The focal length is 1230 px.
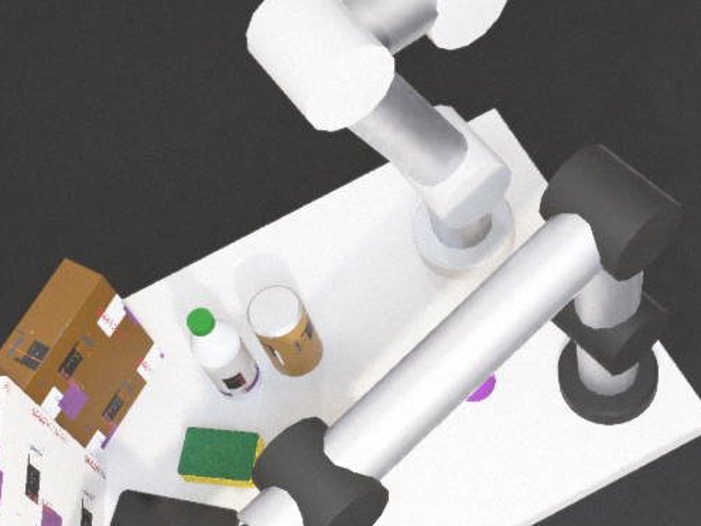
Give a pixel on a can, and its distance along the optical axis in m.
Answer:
[284, 330], 1.385 m

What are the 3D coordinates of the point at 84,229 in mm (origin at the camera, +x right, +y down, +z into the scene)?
(-547, -68, 2512)

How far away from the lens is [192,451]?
4.694 feet

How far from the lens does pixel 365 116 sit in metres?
1.177

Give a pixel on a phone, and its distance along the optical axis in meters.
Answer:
[157,515], 1.429 meters

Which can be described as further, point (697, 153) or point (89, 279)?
point (697, 153)

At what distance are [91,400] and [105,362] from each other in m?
0.048

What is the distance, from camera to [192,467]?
142.1 centimetres

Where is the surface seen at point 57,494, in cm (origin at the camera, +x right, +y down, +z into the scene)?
(-31.7, 24.9, 132.2)

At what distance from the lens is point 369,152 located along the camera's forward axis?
8.102 feet

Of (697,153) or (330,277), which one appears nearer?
(330,277)

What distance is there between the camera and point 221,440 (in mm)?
1431

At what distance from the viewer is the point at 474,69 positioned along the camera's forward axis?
2.518m

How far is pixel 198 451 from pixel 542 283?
0.541m

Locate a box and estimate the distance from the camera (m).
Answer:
(79, 355), 1.371 m

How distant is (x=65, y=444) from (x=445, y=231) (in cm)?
50.2

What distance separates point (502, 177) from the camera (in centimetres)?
137.6

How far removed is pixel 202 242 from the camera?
244.1 centimetres

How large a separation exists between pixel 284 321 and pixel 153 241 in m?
1.129
